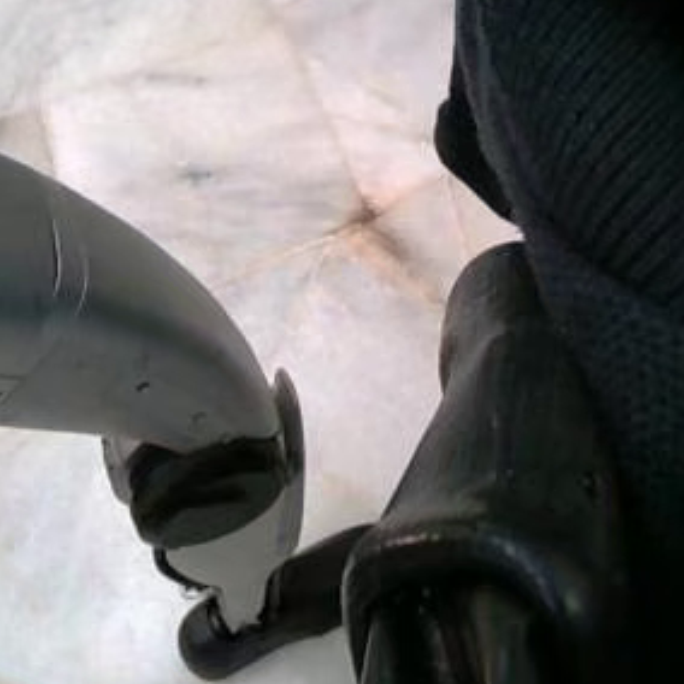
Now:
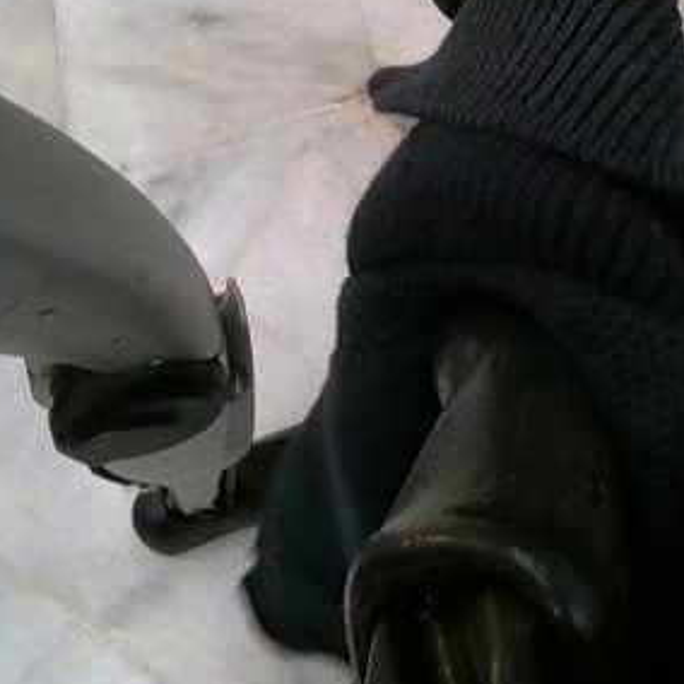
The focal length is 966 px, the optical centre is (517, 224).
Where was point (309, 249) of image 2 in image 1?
[318, 371]
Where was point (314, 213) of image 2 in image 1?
[319, 337]
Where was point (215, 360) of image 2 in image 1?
[274, 439]
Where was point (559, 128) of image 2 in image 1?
moved
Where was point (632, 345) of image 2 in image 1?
on the gripper
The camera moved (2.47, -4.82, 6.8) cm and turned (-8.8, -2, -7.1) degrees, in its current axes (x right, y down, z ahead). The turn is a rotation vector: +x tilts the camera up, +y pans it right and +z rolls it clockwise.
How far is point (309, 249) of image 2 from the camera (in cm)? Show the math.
Match in image 1: (318, 371)
Lens distortion: small
Without the rotation = (318, 371) rotated by (8.8, 2, 7.1) degrees = (347, 198)
Shift in y = 198 − 249 = -51 px
Pixels from centre = 198 − 224 = -26 px
Depth = (focal length × move down − pixels from centre × move ahead) / shift = (966 × (-4.82) − (-26) × 6.8) / (-51) = (-4656.12 − (-176.8)) / (-51) = -4479.32 / (-51) = 87.8 cm
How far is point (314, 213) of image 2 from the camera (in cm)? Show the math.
Match in image 1: (319, 337)
Lens distortion: small
Without the rotation = (319, 337) rotated by (8.8, 2, 7.1) degrees = (351, 165)
Shift in y = 165 − 213 = -48 px
Pixels from centre = 165 − 224 = -59 px
Depth = (focal length × move down − pixels from centre × move ahead) / shift = (966 × (-4.82) − (-59) × 6.8) / (-48) = (-4656.12 − (-401.2)) / (-48) = -4254.92 / (-48) = 88.6 cm
